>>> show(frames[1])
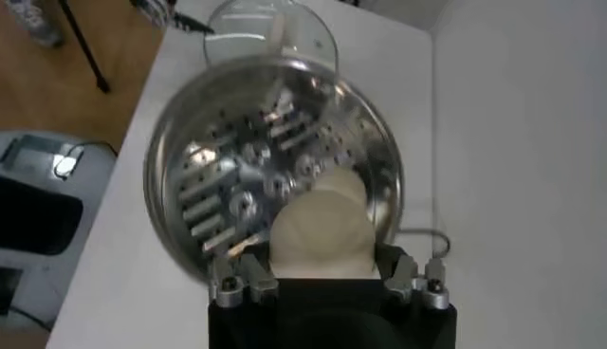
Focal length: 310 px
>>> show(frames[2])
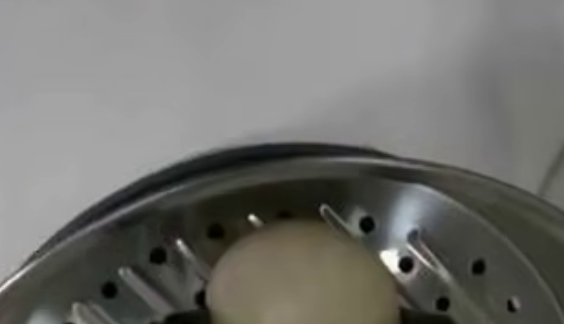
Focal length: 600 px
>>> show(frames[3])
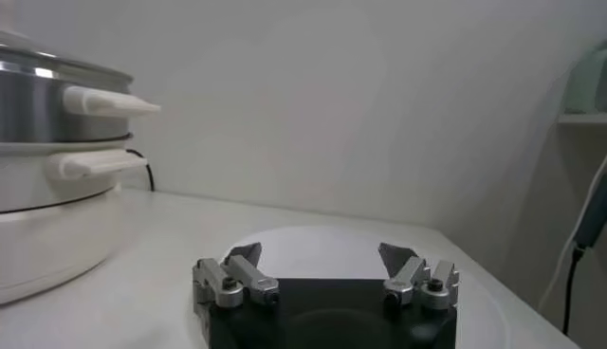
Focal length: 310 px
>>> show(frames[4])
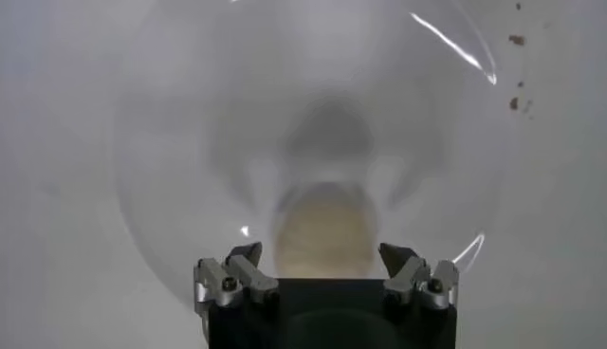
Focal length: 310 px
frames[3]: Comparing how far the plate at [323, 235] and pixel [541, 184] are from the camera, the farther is pixel [541, 184].
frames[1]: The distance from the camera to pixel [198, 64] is sixty-one centimetres.
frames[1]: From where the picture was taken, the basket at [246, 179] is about forty-one centimetres away.
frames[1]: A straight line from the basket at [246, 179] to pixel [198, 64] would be thirty-three centimetres long.
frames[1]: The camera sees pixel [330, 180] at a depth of thirty-nine centimetres.
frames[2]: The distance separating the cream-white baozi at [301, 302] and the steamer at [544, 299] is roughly twelve centimetres.
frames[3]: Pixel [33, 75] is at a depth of twenty-five centimetres.
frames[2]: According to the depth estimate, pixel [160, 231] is twenty-three centimetres from the camera.
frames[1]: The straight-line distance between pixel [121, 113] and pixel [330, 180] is one hundred twenty-three centimetres.
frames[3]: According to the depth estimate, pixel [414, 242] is fifty-nine centimetres from the camera.
